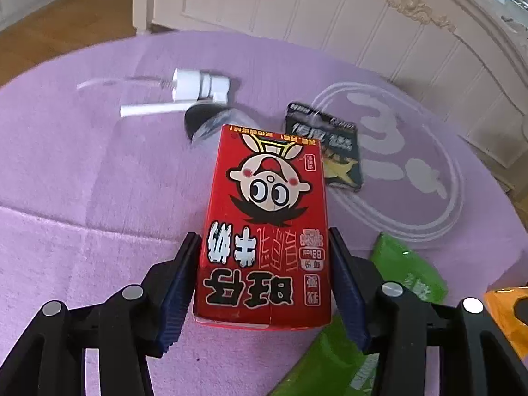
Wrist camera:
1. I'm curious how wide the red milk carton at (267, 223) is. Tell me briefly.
Around 4.9 centimetres, I'd say.
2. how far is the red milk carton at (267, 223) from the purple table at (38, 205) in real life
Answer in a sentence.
That's roughly 12.8 centimetres.
